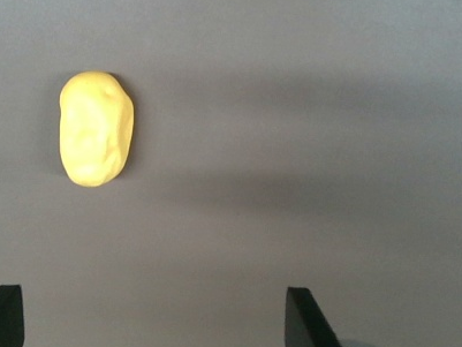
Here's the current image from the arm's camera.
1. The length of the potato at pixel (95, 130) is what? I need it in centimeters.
In real life, the potato at pixel (95, 130) is about 9.0 centimeters long.
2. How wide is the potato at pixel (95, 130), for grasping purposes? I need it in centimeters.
The potato at pixel (95, 130) has a width of 5.7 centimeters.
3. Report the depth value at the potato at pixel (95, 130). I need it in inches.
Seen from the camera, the potato at pixel (95, 130) lies at a depth of 13.3 inches.
